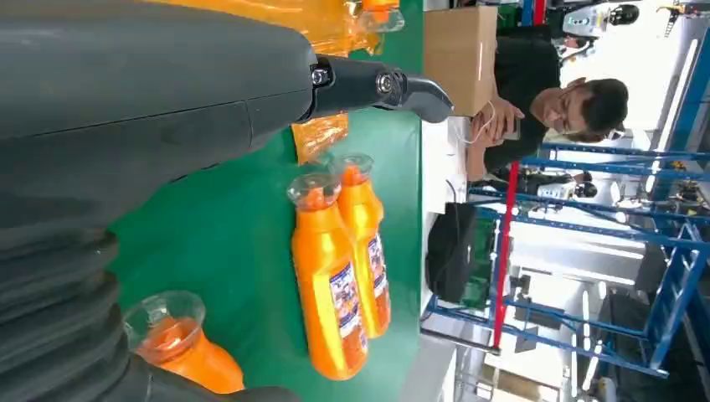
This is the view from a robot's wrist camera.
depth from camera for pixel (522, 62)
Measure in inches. 53 in
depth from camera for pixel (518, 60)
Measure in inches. 53 in
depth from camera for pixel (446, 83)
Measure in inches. 30 in
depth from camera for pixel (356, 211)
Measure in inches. 19 in
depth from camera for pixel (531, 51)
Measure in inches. 53 in
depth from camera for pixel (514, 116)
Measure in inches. 45 in
